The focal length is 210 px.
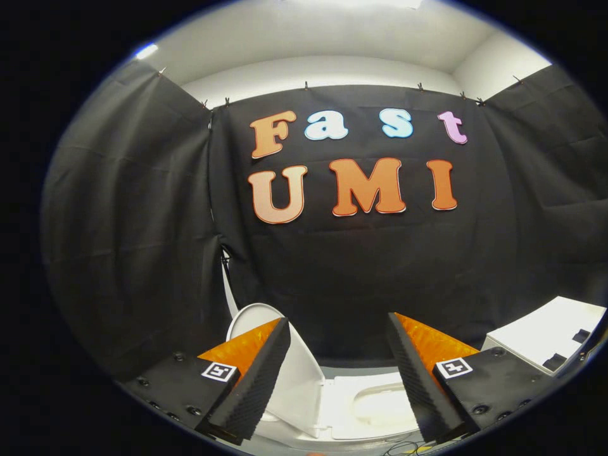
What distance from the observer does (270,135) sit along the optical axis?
1081 mm

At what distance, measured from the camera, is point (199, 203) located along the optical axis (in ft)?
3.479

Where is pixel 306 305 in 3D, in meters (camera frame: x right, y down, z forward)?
(0.003, 0.474, 1.042)

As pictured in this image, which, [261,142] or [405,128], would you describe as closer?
[405,128]

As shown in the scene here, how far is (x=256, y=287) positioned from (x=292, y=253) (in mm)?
357

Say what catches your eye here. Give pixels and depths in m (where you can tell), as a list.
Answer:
- black cloth wall (358,265): 0.956 m
- white toilet (365,406)

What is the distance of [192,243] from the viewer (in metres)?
0.957

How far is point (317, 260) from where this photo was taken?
1.006 m

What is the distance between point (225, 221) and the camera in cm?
113.4

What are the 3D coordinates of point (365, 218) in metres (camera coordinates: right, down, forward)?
(0.286, -0.055, 0.946)

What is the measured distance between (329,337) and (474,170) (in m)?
1.395

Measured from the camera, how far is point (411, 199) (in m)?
0.904

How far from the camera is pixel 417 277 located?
0.892 meters

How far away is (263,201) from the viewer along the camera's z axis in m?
1.077

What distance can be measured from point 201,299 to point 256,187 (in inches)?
28.81

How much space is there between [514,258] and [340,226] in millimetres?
1118

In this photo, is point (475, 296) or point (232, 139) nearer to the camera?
point (475, 296)
